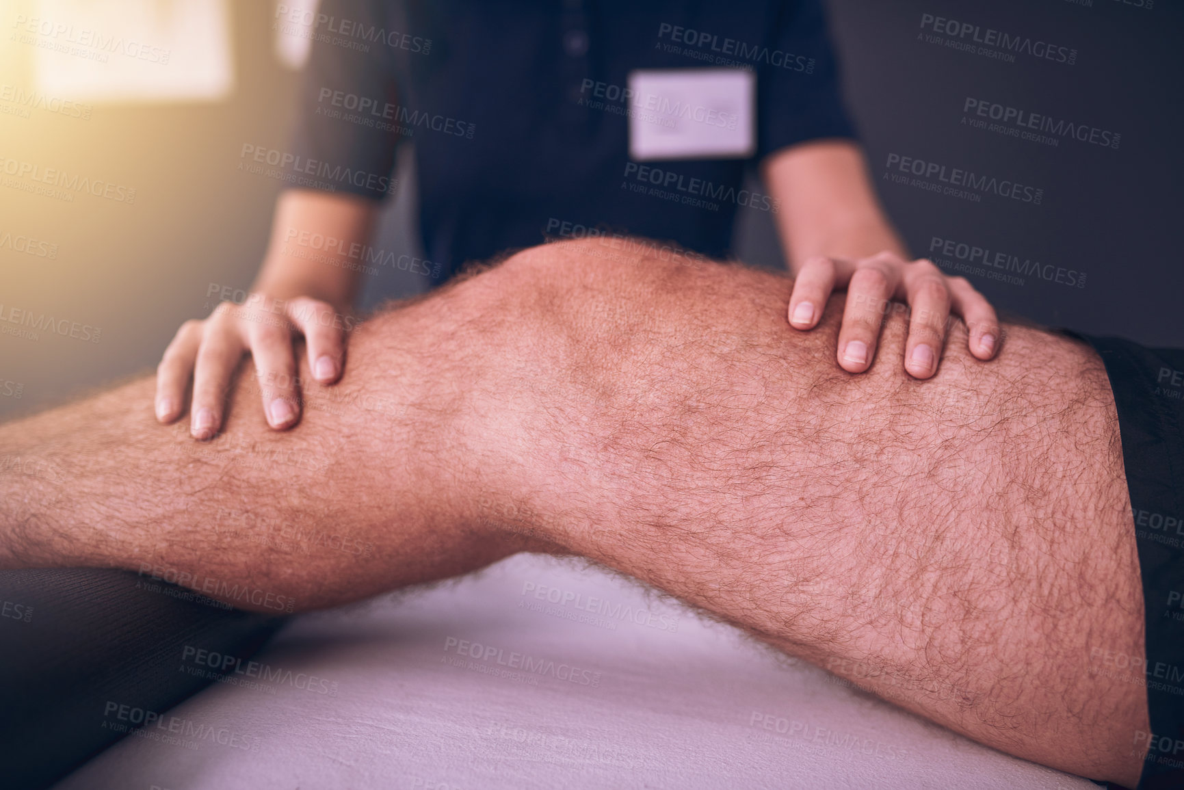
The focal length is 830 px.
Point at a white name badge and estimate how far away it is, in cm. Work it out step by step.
Position in the image: (691, 114)
Opposite edges: (629, 115), (754, 111)
Span in the image = sqrt((754 - 629)^2 + (115 - 111)^2) = 125 px
Physical span ≈ 8.3 cm
Depth = focal length * physical span / span in the image = 830 * 8.3 / 125 = 55.1 cm
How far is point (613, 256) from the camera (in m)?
0.303
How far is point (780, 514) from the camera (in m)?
0.252
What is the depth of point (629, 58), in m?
0.540
